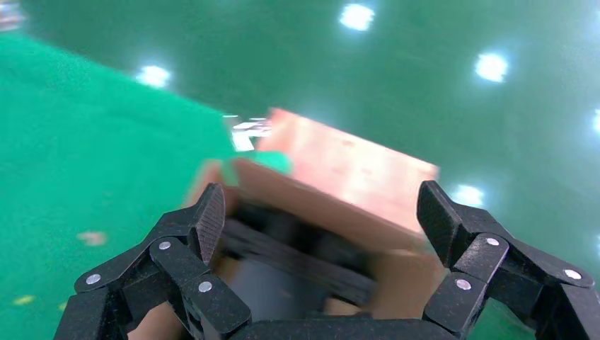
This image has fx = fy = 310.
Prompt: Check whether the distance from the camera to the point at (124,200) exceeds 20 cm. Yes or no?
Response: yes

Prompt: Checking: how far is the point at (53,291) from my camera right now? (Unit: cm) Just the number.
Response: 44.6

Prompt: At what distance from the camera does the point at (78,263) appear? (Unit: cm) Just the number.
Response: 45.6

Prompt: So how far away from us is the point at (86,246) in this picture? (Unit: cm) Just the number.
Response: 46.3

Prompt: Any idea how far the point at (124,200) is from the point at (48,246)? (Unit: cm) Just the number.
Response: 12.2

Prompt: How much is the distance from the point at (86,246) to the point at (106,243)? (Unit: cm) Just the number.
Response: 2.9

